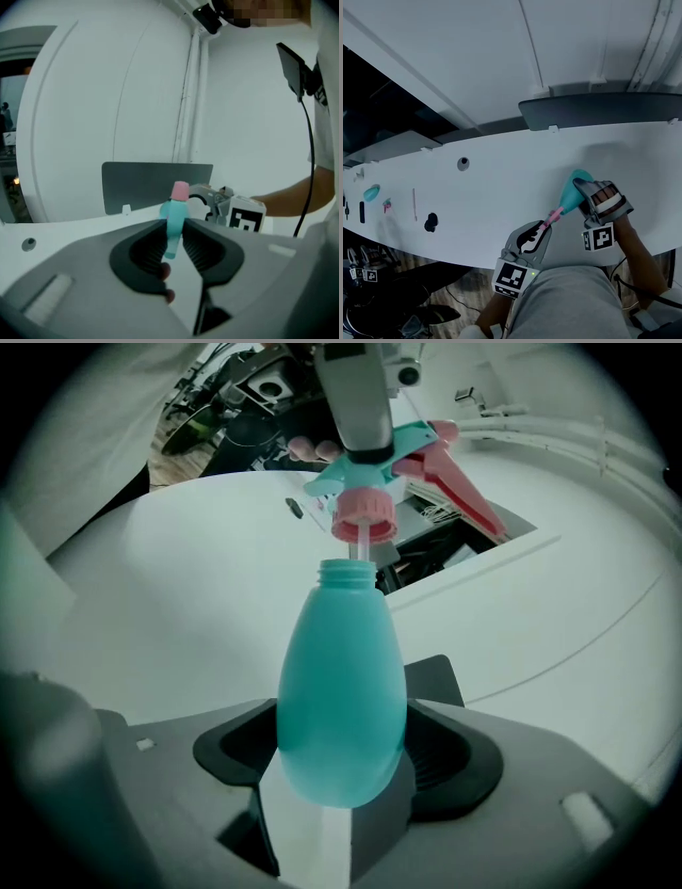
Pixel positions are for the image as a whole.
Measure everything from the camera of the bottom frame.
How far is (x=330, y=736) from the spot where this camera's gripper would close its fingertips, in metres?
0.039

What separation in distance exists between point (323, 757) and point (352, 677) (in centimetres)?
4.7

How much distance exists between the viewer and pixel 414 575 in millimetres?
1891

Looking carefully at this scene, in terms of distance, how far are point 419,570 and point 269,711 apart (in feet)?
6.926

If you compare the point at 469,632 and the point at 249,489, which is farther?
the point at 469,632

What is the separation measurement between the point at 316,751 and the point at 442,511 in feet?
8.226

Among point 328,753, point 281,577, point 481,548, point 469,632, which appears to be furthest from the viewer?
point 481,548

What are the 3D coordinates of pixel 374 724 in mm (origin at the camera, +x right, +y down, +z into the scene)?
(16, 53, 68)

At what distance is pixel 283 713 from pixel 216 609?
212mm

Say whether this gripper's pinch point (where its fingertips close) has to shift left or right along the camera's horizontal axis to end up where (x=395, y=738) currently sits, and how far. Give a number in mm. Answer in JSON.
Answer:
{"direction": "right", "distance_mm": 37}

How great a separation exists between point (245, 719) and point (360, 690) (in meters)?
0.057

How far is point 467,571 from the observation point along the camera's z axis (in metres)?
0.660

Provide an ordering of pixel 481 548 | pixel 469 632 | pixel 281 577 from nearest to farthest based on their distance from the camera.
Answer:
pixel 281 577 < pixel 469 632 < pixel 481 548

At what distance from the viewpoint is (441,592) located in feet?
2.296

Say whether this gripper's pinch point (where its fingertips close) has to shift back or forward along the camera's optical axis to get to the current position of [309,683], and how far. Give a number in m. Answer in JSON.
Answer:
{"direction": "back", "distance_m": 0.032}

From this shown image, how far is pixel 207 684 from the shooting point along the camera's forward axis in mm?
159

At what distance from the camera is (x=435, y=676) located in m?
0.296

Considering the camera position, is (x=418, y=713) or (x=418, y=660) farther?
(x=418, y=660)

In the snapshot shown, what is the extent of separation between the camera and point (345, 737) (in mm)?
67

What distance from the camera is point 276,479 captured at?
55.5cm

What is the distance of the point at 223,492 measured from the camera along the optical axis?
0.281 m

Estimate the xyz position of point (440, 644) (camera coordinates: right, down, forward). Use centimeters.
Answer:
(39.7, 11.3, 57.8)

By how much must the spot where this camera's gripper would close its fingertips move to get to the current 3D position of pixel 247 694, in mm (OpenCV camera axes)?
(-129, 61, 95)

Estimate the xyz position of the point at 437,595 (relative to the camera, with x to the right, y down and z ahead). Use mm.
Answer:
(464, -95, 706)

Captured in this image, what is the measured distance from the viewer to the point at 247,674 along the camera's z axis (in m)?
0.216

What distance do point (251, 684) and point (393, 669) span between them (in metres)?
0.225

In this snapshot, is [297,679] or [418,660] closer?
[297,679]
